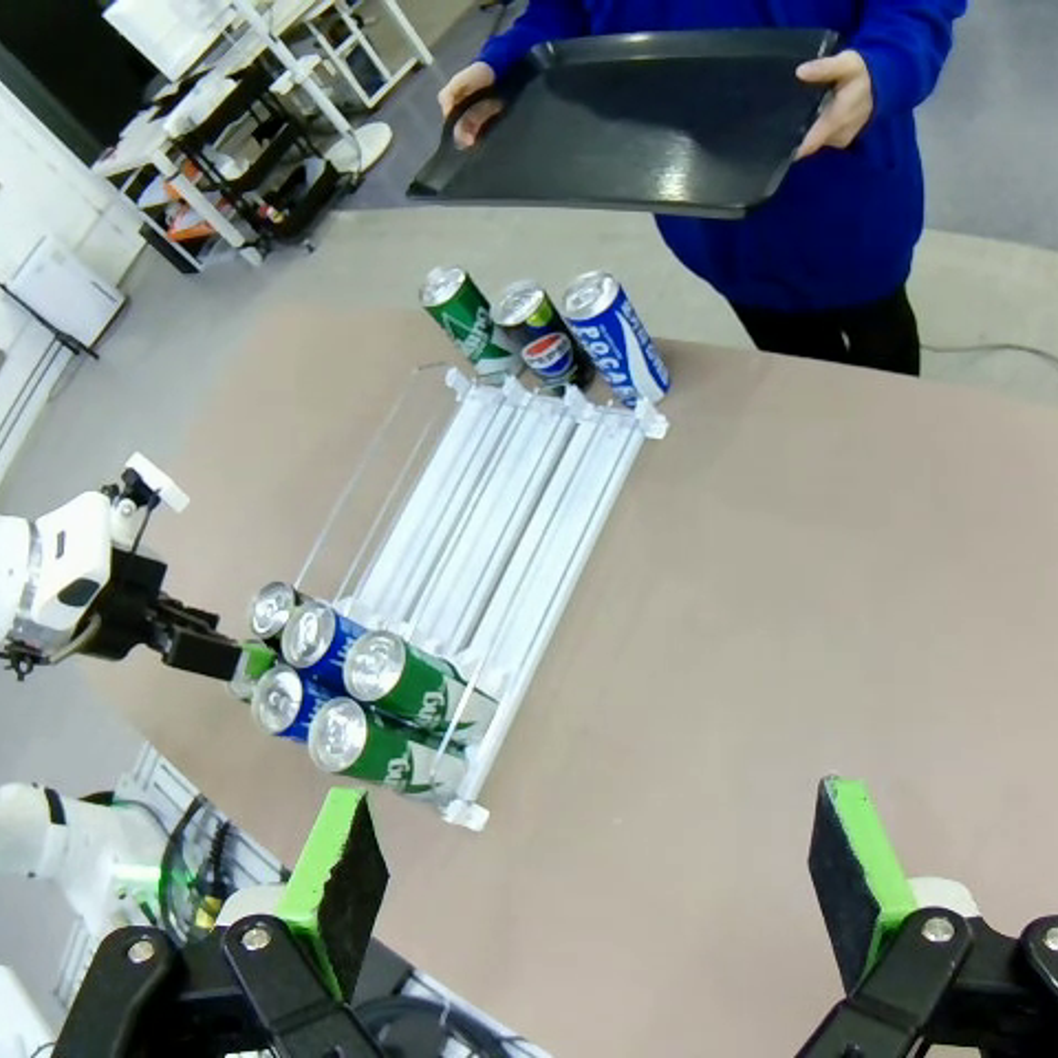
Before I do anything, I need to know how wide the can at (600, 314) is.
5.2 centimetres

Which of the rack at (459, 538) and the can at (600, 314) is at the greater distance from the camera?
the rack

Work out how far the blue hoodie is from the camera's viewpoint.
83.1 centimetres

